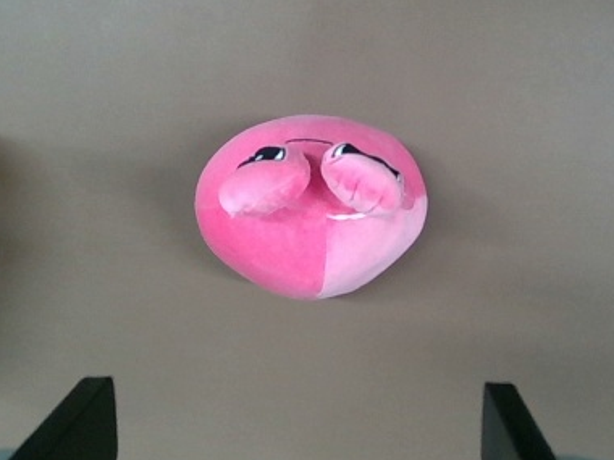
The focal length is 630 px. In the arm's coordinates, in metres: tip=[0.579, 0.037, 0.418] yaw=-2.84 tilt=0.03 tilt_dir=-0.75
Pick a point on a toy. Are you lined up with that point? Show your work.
Toy: at (312, 204)
Where the gripper would land: (333, 225)
Gap right in the image ≈ -0.013 m
Gap up in the image ≈ 0.015 m
Image right, in the arm's axes = (cos(yaw), sin(yaw)) = (cos(-2.84), sin(-2.84)) = (-0.955, -0.297)
Image up, in the arm's axes = (-sin(yaw), cos(yaw)) = (0.297, -0.955)
Move = gap right × image right + gap up × image up = -0.013 × (-0.955, -0.297) + 0.015 × (0.297, -0.955) = (0.017, -0.010) m
Target = tip + move = (0.579, 0.037) + (0.017, -0.010) = (0.596, 0.027) m
Length of the move = √(0.017² + (-0.010)²) = 0.01972 m
Lined up (within 0.02 m)? 0.01972 < 0.02, so yes
